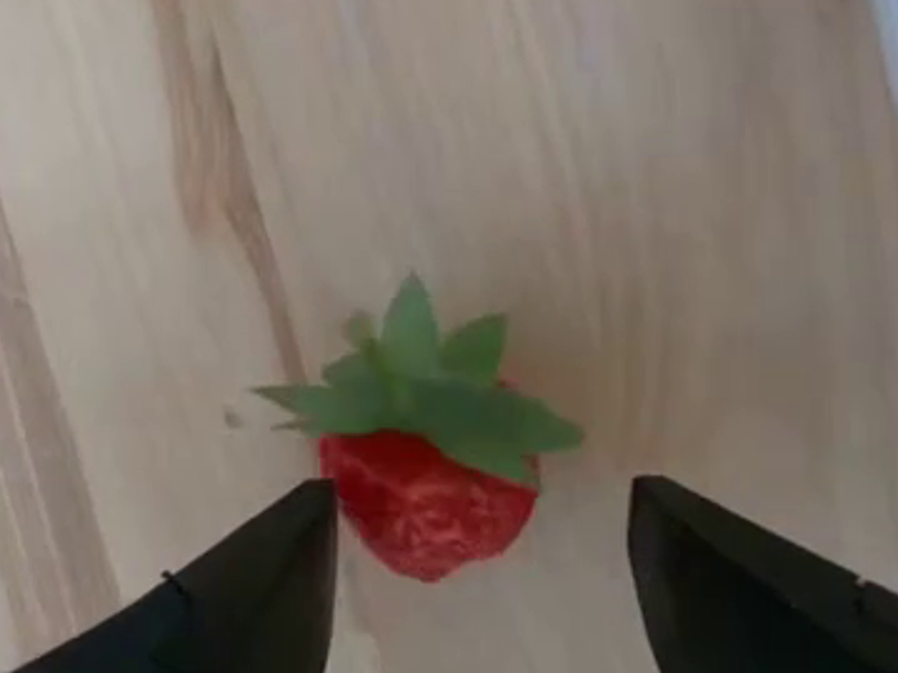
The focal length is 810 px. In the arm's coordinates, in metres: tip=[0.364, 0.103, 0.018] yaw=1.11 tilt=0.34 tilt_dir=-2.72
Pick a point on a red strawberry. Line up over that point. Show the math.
Red strawberry: at (431, 491)
Spot straight below the gripper: (481, 509)
Offset right in the image ≈ -0.006 m
Offset up in the image ≈ 0.003 m
Image right, in the arm's axes = (cos(yaw), sin(yaw)) = (cos(1.11), sin(1.11)) = (0.445, 0.896)
Image up, in the arm's axes = (-sin(yaw), cos(yaw)) = (-0.896, 0.445)
Move = offset right · image right + offset up · image up = -0.006 · (0.445, 0.896) + 0.003 · (-0.896, 0.445) = (-0.005, -0.004) m
Goal = tip + move = (0.364, 0.103) + (-0.005, -0.004) = (0.359, 0.099) m
Length of the move = √((-0.005)² + (-0.004)²) = 0.006 m
Lined up before moving (within 0.02 m)? 0.006 < 0.02, so yes
